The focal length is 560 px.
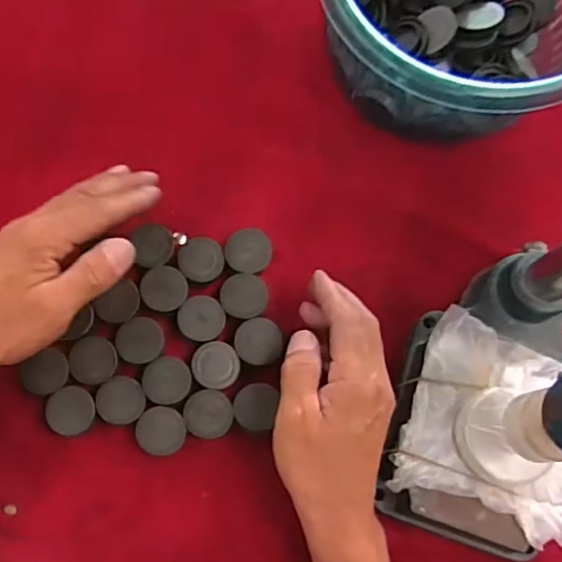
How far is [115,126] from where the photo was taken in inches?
17.40

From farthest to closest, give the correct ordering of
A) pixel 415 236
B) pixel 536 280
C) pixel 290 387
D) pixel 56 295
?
pixel 415 236 → pixel 536 280 → pixel 290 387 → pixel 56 295

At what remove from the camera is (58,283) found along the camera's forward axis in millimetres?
306

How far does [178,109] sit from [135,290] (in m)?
0.15

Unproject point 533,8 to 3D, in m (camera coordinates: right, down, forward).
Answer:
(0.176, -0.190, 0.502)

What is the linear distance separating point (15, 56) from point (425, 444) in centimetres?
41.7

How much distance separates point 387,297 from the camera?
0.44 meters

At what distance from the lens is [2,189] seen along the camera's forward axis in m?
0.41

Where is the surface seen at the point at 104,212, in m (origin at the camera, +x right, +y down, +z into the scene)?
(-0.108, -0.039, 0.338)

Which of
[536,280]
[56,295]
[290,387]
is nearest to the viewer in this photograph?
[56,295]

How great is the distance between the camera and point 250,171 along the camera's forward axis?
1.472ft

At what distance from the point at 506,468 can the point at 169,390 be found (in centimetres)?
21.1

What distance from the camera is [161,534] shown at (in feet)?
1.13

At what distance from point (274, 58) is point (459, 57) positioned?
0.477 ft

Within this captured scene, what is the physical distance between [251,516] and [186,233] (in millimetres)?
207

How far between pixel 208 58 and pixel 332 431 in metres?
0.31

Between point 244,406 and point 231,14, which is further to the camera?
point 231,14

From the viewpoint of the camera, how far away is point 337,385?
0.33 meters

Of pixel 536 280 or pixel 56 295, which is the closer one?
pixel 56 295

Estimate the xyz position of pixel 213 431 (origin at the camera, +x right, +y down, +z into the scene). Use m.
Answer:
(-0.046, 0.101, 0.360)

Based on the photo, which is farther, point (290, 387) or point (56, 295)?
point (290, 387)

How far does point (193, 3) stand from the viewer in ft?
1.59

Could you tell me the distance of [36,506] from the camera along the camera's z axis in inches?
13.01
